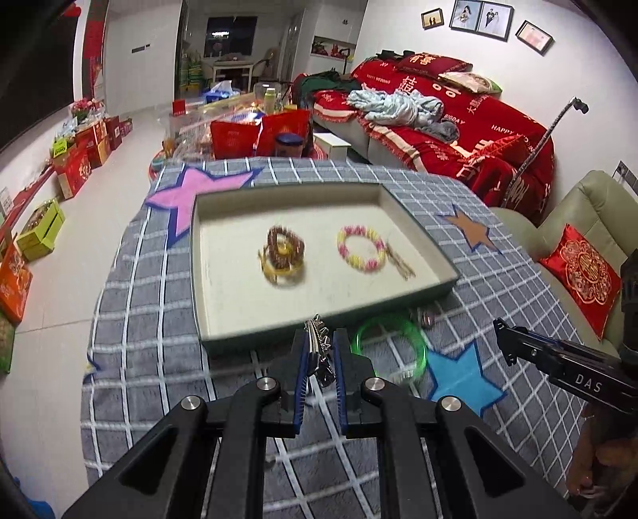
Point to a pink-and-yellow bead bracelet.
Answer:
(361,248)

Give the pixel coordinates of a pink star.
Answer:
(195, 190)

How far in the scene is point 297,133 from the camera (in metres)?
0.777

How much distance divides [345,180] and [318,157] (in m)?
0.616

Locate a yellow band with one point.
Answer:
(282, 271)

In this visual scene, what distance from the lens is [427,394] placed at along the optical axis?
19.6 centimetres

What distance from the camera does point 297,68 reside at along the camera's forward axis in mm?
3560

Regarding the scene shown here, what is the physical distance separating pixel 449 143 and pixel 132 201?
6.904 feet

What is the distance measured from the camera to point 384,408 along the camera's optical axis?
0.066 meters

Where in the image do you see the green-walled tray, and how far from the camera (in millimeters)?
[331,313], 198 millimeters

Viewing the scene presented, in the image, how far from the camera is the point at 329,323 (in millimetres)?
210

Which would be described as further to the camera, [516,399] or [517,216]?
[517,216]

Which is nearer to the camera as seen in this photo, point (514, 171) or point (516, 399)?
point (516, 399)

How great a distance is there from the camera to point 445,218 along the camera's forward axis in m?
0.424

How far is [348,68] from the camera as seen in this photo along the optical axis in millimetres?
2631

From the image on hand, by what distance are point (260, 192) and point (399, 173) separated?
0.351 meters

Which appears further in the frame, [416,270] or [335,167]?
[335,167]

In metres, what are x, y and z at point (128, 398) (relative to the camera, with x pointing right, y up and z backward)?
(-0.165, -0.107, -0.140)

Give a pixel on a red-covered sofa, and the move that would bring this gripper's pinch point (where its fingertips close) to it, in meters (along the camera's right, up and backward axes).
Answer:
[459, 120], offset (1.001, 1.150, -1.203)

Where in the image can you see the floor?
(79, 246)

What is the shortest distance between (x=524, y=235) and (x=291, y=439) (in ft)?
2.898

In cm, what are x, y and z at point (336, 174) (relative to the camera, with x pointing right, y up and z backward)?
(2.9, 19.2, -45.3)

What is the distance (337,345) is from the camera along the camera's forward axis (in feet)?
0.346
